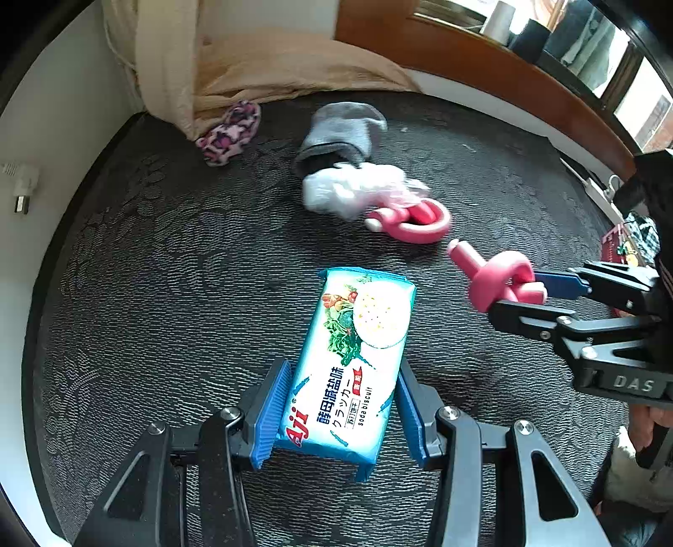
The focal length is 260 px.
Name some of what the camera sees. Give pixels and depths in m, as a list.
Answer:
- blue soda-biscuit packet [358,358]: 0.102 m

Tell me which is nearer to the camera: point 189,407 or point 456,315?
point 189,407

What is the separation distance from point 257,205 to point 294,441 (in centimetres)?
19.6

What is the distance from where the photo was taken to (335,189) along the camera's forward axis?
7.83 inches

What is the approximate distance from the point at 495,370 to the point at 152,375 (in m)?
0.270

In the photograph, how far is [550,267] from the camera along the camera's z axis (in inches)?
9.12

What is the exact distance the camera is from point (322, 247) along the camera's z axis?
0.673 feet

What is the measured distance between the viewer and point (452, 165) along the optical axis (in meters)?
0.275

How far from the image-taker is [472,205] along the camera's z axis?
0.819 feet

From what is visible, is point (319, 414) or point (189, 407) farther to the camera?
point (189, 407)

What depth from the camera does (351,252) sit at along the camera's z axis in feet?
0.675

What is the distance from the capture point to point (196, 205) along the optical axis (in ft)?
0.692

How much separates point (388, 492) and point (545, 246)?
1.048 feet

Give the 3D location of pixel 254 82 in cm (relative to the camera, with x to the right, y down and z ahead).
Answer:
(-11.4, -28.7, 24.7)

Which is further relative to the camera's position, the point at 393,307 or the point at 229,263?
the point at 229,263

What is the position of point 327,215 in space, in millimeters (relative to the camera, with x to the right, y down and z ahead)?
(-10, -69, 219)

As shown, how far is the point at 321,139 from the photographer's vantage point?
0.213 m

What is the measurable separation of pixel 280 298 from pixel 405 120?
316mm
